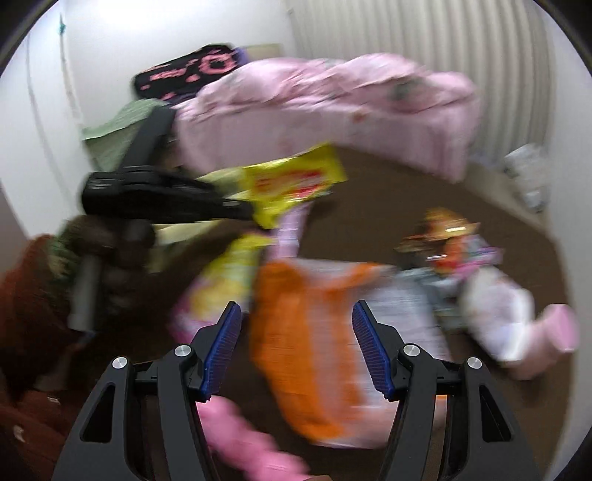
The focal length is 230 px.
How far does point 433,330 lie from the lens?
156 mm

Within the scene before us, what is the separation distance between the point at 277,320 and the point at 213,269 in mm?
100

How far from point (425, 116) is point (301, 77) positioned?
1.410 ft

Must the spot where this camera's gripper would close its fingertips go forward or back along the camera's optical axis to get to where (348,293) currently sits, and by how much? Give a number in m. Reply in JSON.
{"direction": "forward", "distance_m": 0.043}

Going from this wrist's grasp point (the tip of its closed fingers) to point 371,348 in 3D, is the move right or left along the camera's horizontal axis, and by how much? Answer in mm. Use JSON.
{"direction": "right", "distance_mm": 30}

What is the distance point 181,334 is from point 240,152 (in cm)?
87.5

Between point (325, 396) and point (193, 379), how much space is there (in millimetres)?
102

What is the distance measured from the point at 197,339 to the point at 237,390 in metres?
0.099

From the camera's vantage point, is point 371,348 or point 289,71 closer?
point 371,348

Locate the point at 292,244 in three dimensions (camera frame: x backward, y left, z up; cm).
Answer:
(-24.6, 0.4, 0.5)

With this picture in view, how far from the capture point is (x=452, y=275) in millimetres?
180

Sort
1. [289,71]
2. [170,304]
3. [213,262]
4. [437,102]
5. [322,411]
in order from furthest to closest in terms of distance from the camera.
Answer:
[289,71]
[437,102]
[213,262]
[170,304]
[322,411]

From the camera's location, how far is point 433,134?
0.375 meters

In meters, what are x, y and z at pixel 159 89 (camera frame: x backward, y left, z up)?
(-1.275, 1.122, 1.307)

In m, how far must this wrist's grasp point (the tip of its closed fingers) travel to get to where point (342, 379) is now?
0.062

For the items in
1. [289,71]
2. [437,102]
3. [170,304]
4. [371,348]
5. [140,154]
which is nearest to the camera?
[371,348]

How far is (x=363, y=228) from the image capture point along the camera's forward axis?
263 mm

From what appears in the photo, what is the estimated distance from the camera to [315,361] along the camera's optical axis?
14.5 cm

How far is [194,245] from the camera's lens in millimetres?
269

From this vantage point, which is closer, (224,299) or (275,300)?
(275,300)

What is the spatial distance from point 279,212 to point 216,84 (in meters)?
0.885

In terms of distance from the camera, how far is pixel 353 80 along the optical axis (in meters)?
0.431

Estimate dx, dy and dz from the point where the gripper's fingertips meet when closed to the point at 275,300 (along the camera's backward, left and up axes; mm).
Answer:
(-39, 17, -2)

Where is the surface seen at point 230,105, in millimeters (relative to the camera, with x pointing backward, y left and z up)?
(-743, 257, 563)

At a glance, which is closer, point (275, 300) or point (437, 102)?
point (275, 300)

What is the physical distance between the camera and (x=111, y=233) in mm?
144

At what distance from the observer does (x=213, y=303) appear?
19.0cm
